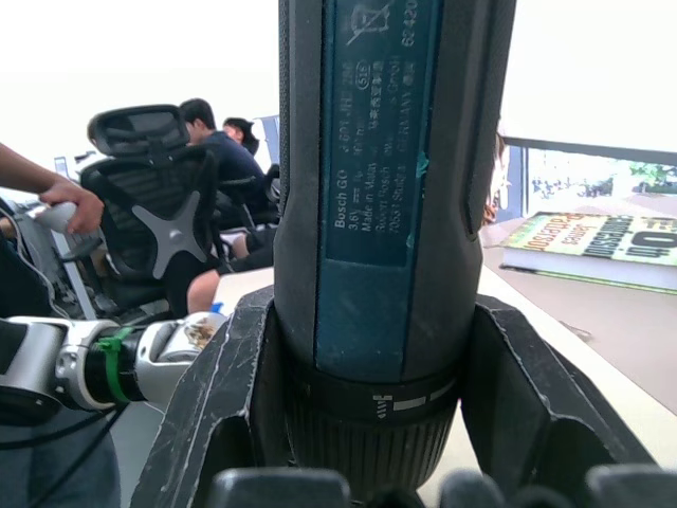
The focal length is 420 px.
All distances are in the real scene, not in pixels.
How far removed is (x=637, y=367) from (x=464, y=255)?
371 mm

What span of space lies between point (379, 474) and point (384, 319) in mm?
35

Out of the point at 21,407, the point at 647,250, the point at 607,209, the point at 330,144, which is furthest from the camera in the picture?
the point at 607,209

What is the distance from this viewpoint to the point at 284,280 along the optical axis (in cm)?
7.1

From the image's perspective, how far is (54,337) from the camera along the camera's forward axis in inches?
12.20

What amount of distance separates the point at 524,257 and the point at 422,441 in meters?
0.52

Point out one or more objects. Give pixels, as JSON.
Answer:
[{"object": "office chair", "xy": [160, 202]}]

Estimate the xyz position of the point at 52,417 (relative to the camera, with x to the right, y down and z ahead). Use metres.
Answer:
(-0.210, 0.119, 0.301)

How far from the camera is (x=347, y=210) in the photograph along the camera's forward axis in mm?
63

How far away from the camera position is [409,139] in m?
0.06

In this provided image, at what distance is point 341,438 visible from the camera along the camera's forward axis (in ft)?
0.25

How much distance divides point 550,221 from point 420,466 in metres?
0.61

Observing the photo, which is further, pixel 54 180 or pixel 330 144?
pixel 54 180

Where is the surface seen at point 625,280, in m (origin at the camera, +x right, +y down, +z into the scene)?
(0.324, 0.030, 0.467)

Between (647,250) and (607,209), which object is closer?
(647,250)

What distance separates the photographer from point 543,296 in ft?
1.57

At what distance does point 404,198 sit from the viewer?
0.06 meters

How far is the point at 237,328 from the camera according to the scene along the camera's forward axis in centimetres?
7.1
